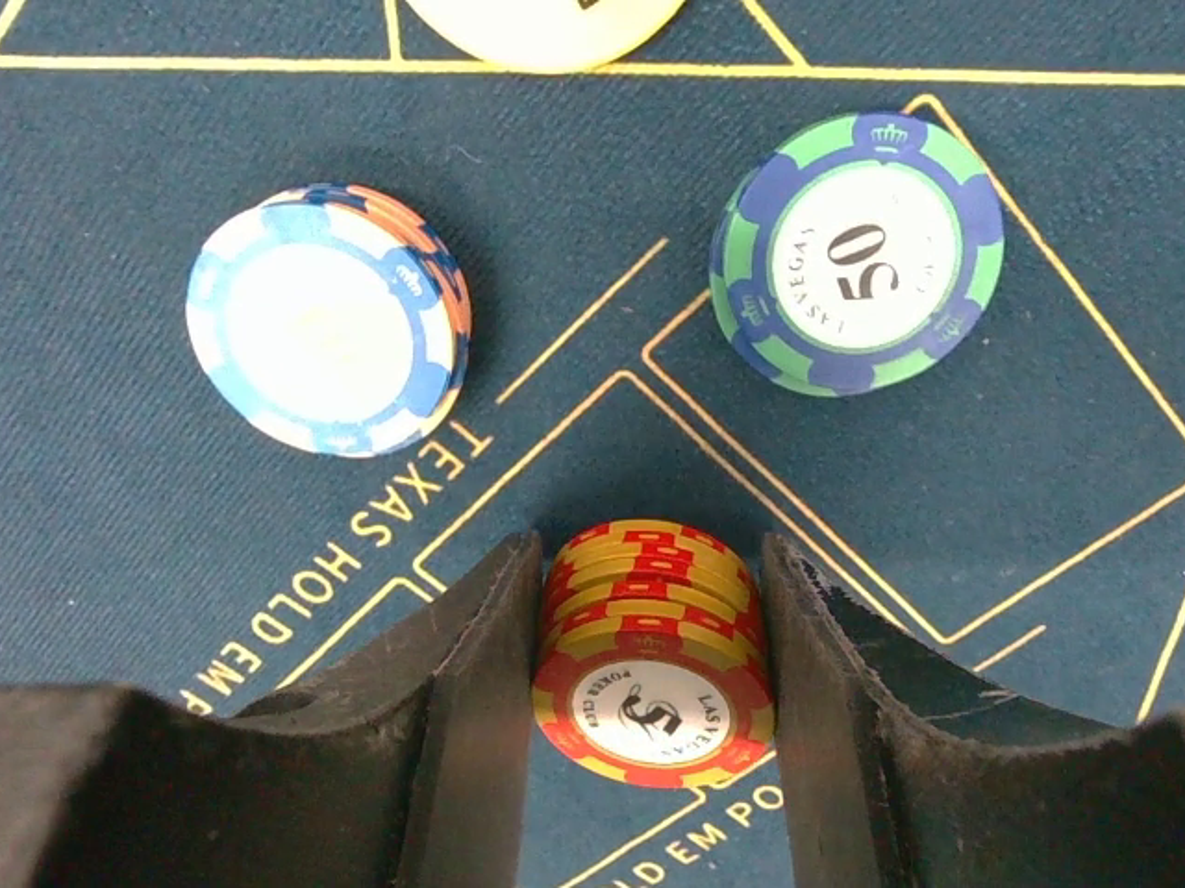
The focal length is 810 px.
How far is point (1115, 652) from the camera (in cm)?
16.5
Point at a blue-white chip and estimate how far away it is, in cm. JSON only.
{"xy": [321, 332], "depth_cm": 12.0}
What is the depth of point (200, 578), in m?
0.158
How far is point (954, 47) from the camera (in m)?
0.113
